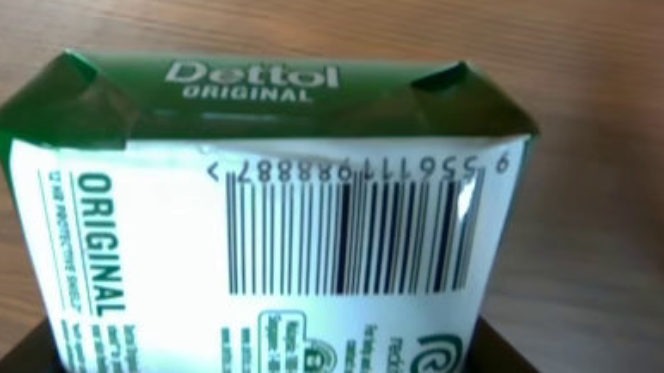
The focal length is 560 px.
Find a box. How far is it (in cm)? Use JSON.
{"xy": [265, 198], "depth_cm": 5.5}
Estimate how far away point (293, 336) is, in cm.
6.2
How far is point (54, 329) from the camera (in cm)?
6.2
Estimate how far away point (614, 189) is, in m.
0.228
